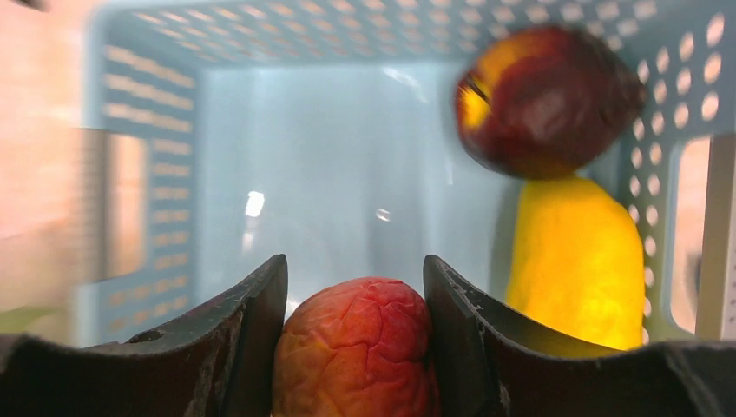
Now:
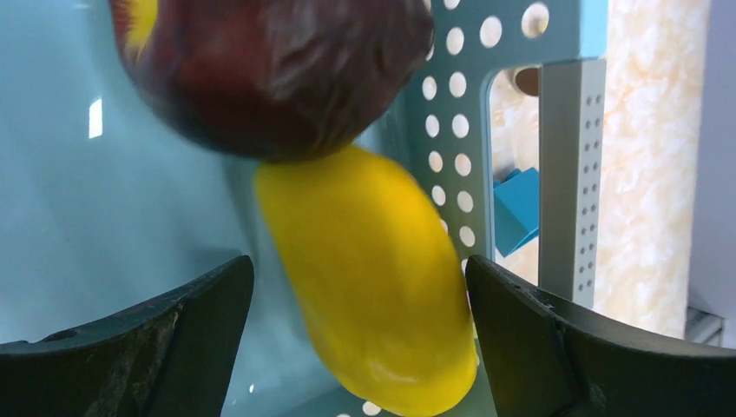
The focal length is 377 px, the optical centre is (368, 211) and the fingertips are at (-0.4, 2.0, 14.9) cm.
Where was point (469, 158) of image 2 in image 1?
[656, 210]
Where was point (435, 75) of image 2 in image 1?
[640, 146]
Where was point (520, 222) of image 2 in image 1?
out of view
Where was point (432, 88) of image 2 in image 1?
[638, 157]
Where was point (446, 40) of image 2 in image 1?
[652, 121]
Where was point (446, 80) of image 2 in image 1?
[648, 150]
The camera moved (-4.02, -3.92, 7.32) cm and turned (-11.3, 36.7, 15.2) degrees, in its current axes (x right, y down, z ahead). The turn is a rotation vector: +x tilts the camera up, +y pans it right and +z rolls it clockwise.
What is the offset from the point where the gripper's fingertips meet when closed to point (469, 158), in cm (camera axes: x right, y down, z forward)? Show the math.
Same point in image 1: (656, 210)
Lens distortion: small
Without the rotation = (656, 210) rotated by (11.3, -36.7, -15.2) degrees = (361, 107)
Shift in x = 361 - 469 = -108 px
Pixels from centre = 361 - 368 = -7 px
Depth = (focal length × move right - pixels from centre × move ahead) / shift = (377 × (-4.02) - (-7) × 7.32) / (-108) = (-1515.54 - (-51.24)) / (-108) = -1464.3 / (-108) = 13.6 cm
Right of the camera = (x - centre x) × depth / focal length = (469 - 368) × 13.6 / 377 = 3.6 cm
Down from the camera = (y - centre y) × depth / focal length = (158 - 211) × 13.6 / 377 = -1.9 cm
From the fingertips = (right, down, depth) - fingertips = (3.6, -1.9, 13.6) - (-0.4, 2.0, 14.9) = (4.0, -3.9, -1.3) cm
If I closed now, would that point be between the fingertips? no
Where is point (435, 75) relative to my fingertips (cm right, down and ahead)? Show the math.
Same point in image 1: (640, 146)
Lens distortion: small
Without the rotation = (640, 146) rotated by (11.3, -36.7, -15.2) degrees = (339, 52)
Shift in x = 339 - 435 = -96 px
Pixels from centre = 339 - 368 = -29 px
Depth = (focal length × move right - pixels from centre × move ahead) / shift = (377 × (-4.02) - (-29) × 7.32) / (-96) = (-1515.54 - (-212.28)) / (-96) = -1303.26 / (-96) = 13.6 cm
Right of the camera = (x - centre x) × depth / focal length = (435 - 368) × 13.6 / 377 = 2.4 cm
Down from the camera = (y - centre y) × depth / focal length = (75 - 211) × 13.6 / 377 = -4.9 cm
From the fingertips = (right, down, depth) - fingertips = (2.4, -4.9, 13.6) - (-0.4, 2.0, 14.9) = (2.8, -6.9, -1.3) cm
If I closed now, would that point be between the fingertips? no
